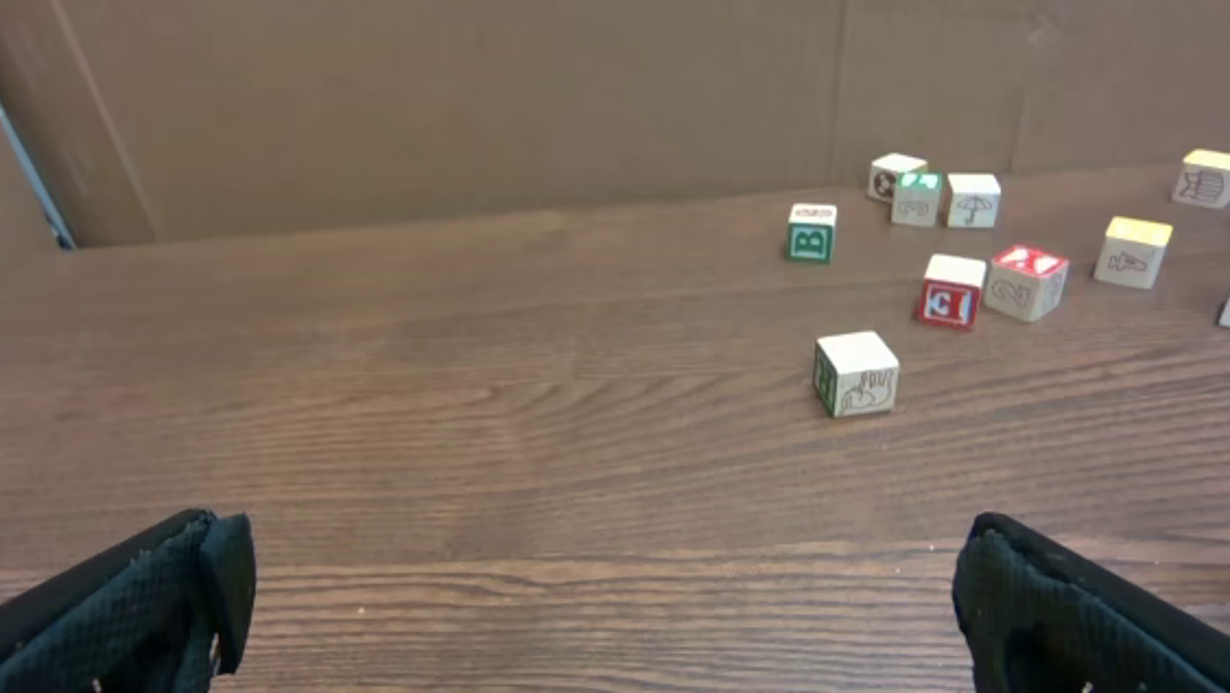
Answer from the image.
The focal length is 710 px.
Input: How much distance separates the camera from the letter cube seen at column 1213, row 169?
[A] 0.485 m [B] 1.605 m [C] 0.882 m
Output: A
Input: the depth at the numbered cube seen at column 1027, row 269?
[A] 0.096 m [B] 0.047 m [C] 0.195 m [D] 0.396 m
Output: D
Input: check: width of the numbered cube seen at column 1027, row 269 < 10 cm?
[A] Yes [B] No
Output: A
